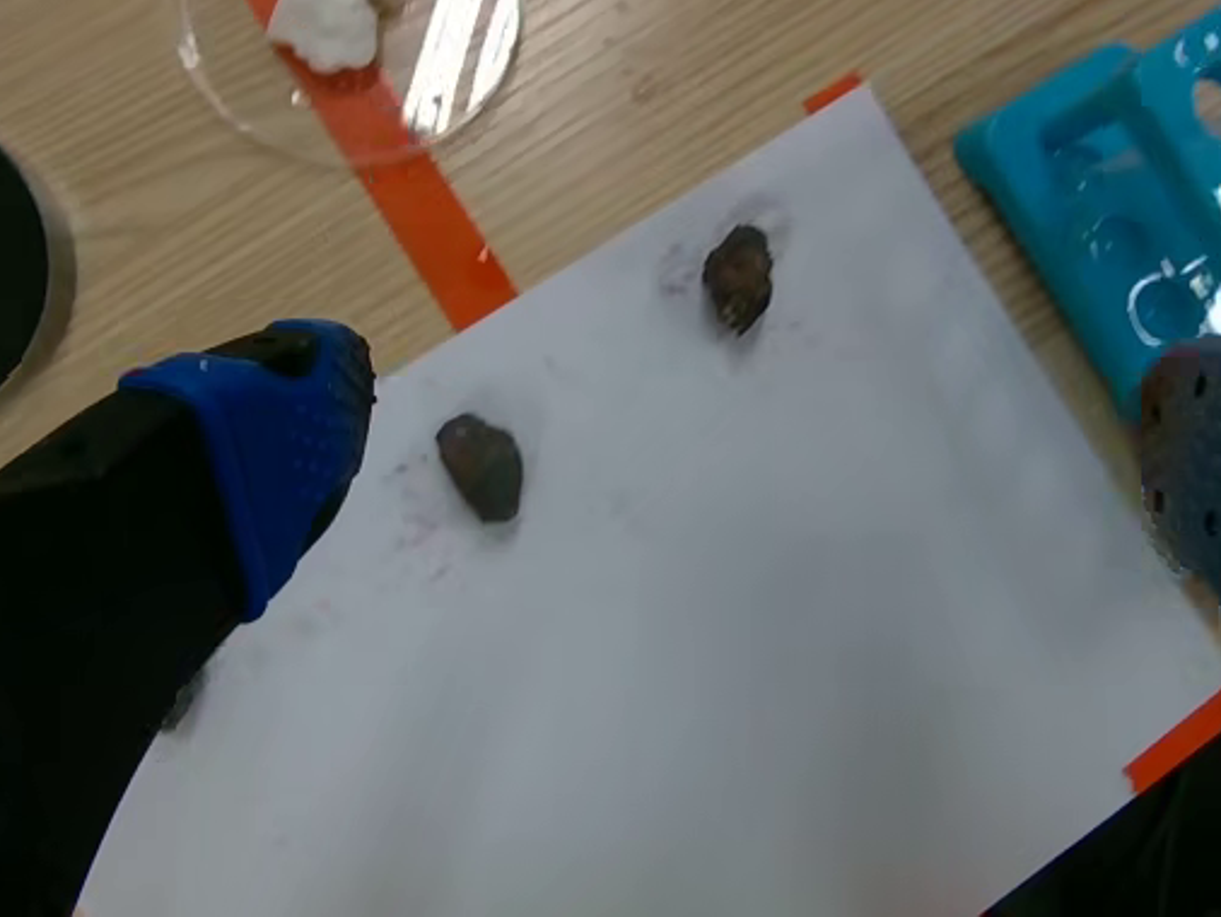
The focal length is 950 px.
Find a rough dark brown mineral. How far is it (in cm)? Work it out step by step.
Pixel: (481, 457)
Opposite edges: (461, 416), (511, 518)
Span in pixels = sqrt((511 - 461)**2 + (518 - 416)**2) = 114 px
Actual span ~ 2.9 cm
Depth = focal length * actual span / span in pixels = 950 * 2.9 / 114 = 24.2 cm
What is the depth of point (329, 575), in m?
0.248
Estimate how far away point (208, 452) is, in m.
0.088
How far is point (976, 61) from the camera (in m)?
0.278
